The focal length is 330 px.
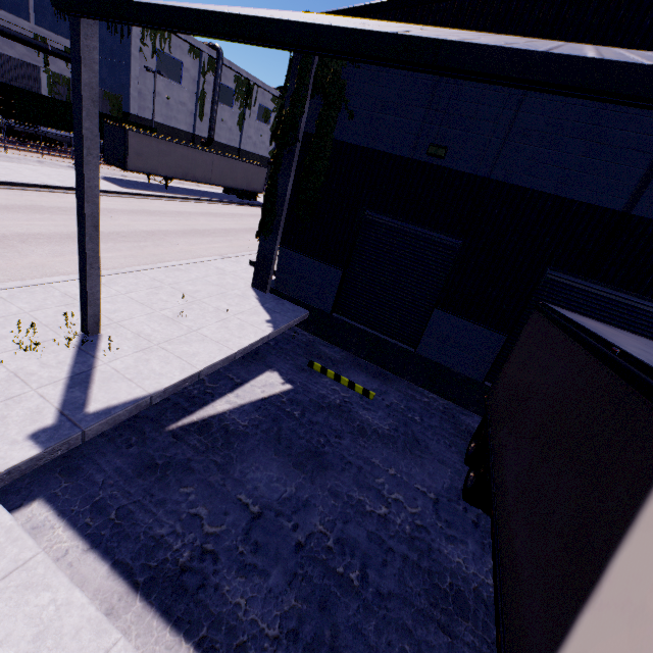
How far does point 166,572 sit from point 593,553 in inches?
174

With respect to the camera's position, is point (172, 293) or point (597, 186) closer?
point (597, 186)

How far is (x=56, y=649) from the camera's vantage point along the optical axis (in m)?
2.80

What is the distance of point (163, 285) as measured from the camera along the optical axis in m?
9.95

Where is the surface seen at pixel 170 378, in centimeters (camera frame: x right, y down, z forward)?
(-299, 99, 627)

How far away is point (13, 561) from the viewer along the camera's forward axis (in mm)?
3236

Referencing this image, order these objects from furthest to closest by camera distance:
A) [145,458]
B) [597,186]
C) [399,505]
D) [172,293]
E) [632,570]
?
[172,293], [597,186], [399,505], [145,458], [632,570]

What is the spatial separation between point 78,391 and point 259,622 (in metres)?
4.37

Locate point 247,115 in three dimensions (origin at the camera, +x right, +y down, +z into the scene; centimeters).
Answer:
(-1334, -3555, 5509)

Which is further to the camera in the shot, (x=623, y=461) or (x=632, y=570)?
(x=623, y=461)

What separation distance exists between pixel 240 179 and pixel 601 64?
34.4 m

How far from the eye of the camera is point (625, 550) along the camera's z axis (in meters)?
2.18

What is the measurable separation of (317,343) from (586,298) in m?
7.73

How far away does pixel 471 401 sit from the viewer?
31.4ft

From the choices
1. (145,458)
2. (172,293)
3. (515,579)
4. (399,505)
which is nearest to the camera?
(515,579)

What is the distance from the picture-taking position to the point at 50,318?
22.7 feet

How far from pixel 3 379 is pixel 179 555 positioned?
399 cm

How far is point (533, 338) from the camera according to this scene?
685 cm

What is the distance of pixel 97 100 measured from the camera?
523cm

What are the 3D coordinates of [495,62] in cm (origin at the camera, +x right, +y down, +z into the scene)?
(137, -214, 265)

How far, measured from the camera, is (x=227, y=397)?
7.38m

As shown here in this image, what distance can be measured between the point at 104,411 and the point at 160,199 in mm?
22376

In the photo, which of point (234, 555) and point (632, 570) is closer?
point (632, 570)
